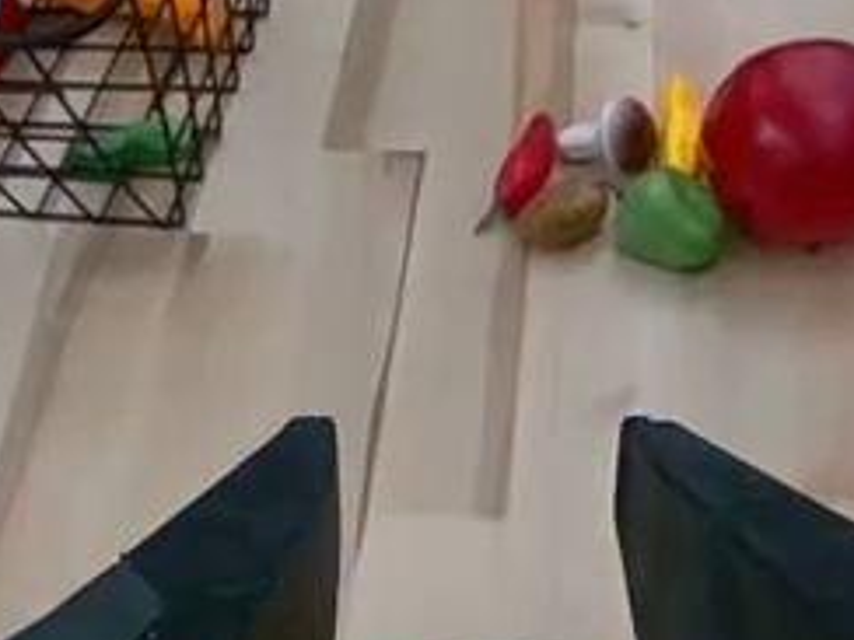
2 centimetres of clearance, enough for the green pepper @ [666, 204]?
No.
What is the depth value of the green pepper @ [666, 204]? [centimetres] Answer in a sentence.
Measured from the camera, the green pepper @ [666, 204] is 38.4 centimetres away.
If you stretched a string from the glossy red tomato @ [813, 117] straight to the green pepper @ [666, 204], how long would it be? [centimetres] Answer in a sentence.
As the crow flies, the glossy red tomato @ [813, 117] to the green pepper @ [666, 204] is 5.4 centimetres.
